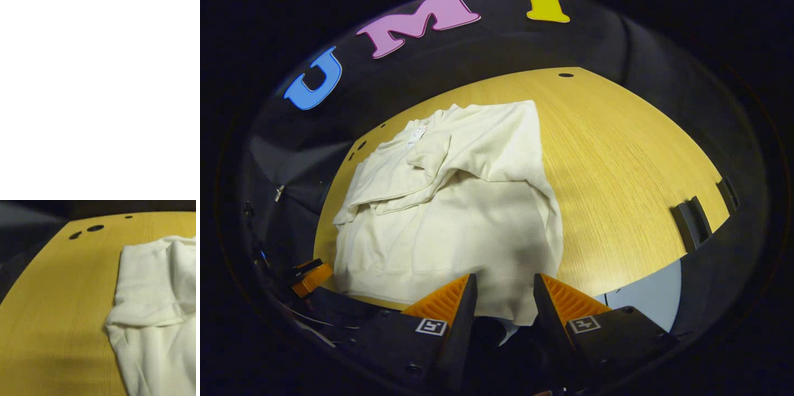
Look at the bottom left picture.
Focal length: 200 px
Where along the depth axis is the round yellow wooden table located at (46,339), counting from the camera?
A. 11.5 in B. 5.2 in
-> A.
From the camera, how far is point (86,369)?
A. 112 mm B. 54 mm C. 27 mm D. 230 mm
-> D.
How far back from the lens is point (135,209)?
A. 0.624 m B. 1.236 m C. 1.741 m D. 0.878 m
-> A.
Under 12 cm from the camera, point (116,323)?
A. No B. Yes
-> A.
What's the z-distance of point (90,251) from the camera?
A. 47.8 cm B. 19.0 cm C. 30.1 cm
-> A.
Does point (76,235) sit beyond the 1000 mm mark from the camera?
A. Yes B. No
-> B.
